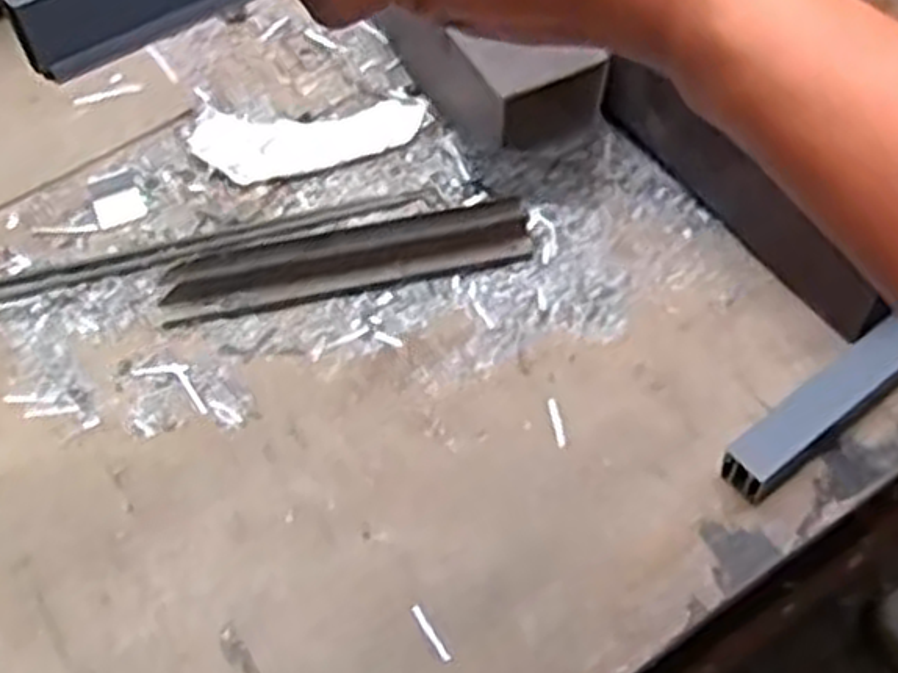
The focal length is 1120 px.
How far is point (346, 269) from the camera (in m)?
0.692
